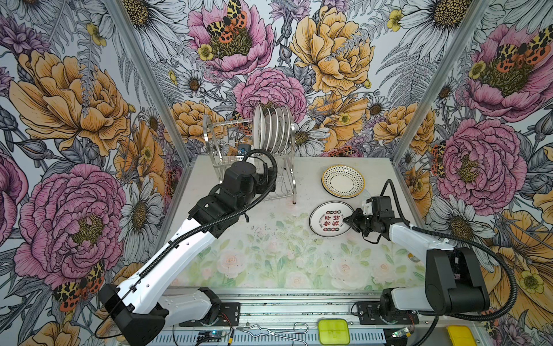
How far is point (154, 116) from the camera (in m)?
0.966
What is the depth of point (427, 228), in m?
1.017
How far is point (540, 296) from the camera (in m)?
0.576
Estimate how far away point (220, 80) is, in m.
0.938
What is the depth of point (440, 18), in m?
0.775
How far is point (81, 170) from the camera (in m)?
0.615
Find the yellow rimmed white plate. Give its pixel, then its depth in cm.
(340, 181), 111.2 cm
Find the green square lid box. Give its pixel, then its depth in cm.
(332, 332), 70.5 cm
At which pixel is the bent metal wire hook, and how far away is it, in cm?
(255, 330), 72.7 cm
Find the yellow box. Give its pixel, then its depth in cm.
(460, 335), 70.7 cm
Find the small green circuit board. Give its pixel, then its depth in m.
(204, 333), 0.727 m
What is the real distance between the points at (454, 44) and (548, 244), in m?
0.714
